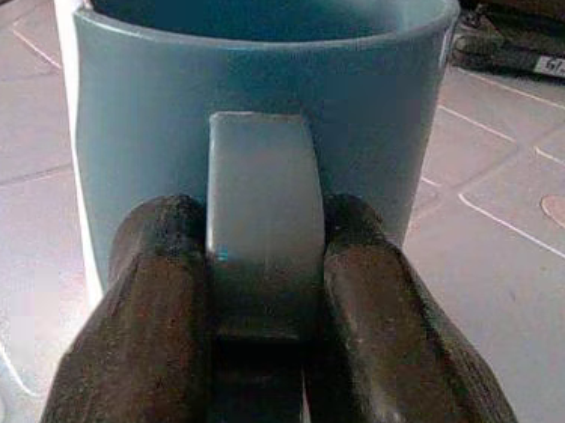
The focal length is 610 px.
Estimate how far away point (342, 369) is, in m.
0.064
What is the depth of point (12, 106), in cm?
29.0
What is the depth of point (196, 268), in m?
0.072
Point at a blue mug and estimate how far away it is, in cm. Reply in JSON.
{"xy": [255, 86], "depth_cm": 9.0}
